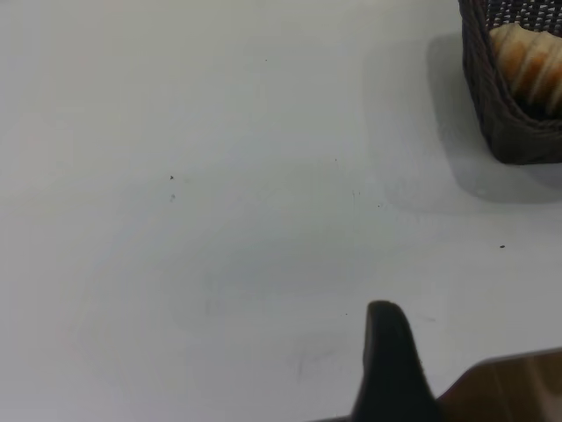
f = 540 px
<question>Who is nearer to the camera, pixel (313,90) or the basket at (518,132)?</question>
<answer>The basket at (518,132)</answer>
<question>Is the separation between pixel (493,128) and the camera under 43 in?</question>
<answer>Yes</answer>
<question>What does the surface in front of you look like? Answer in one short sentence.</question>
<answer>It is a plain, pale whitish-grey surface with a few small dark specks on it.</answer>
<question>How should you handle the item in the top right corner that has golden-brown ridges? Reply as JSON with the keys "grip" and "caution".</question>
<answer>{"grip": "close gently around its sides from above", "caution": "avoid squeezing hard, as it may crush, and keep clear of the dark rim around it"}</answer>
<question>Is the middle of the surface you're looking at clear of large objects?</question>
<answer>Yes, it's clear.</answer>
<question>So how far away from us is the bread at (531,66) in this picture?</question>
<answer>17.9 in</answer>
